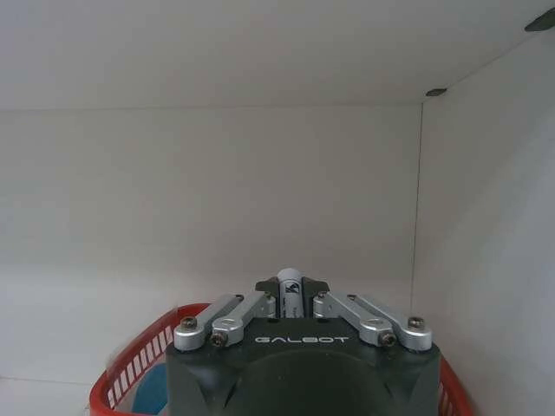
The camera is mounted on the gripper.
What distance separates the spot at (174, 233) from the camera?
Answer: Roughly 15.1 inches.
What distance separates the spot at (205, 237) from the camera?
Answer: Roughly 15.0 inches.
What distance separates the spot at (313, 120) from the camera?
Answer: Roughly 13.8 inches.
What distance separates the spot at (266, 133) from the camera?
Answer: Roughly 14.1 inches.
What distance separates the spot at (145, 237) from the camera?
Answer: Roughly 15.3 inches.
